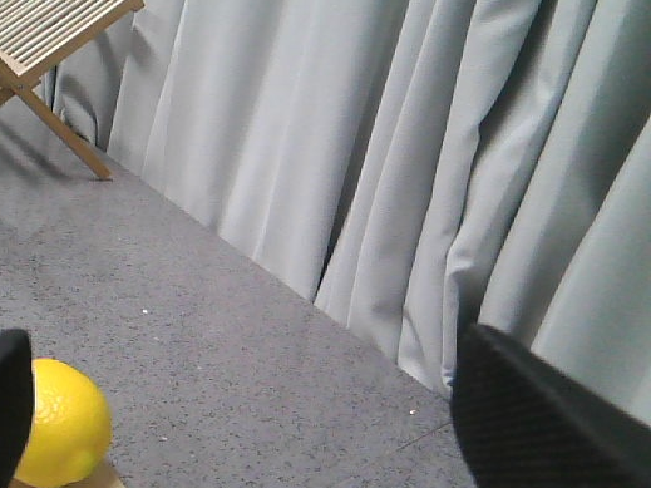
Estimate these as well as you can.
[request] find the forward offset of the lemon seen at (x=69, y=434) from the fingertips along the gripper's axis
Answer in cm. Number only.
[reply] 18
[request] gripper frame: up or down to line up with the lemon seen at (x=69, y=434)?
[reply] down
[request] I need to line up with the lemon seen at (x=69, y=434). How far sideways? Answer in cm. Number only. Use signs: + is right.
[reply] -10
